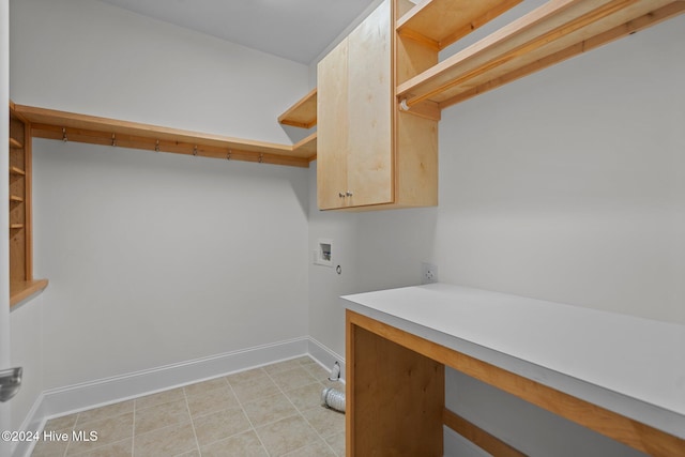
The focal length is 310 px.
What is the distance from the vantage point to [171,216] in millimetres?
2373

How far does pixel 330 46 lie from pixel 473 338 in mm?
2584

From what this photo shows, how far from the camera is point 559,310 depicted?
1.08 metres

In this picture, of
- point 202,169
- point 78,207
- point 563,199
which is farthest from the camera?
point 202,169

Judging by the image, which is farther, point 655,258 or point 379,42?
point 379,42

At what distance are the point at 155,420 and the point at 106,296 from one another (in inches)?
34.8

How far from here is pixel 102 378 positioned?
2.12 metres

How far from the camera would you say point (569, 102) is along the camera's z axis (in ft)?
3.73

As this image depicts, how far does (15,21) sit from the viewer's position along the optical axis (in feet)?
6.23

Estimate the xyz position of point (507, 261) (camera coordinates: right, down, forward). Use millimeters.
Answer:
(708, 142, 1339)

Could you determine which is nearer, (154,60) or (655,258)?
(655,258)

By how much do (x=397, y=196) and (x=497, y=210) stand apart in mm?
438

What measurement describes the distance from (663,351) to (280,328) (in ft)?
8.31

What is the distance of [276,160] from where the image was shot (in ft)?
9.12

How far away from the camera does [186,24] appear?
236 centimetres

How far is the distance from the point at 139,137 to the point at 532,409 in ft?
9.16

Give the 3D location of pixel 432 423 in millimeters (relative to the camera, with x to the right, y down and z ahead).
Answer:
(448, 964, 1548)

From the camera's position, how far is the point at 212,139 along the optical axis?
2277 mm

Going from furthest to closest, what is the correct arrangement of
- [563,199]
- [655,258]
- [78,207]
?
1. [78,207]
2. [563,199]
3. [655,258]

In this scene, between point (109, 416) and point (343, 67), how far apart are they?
8.34ft

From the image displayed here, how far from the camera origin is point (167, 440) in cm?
173

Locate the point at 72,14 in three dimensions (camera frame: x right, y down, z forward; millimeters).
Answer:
(-1774, -1405, 2053)

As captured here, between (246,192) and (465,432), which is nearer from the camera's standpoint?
(465,432)
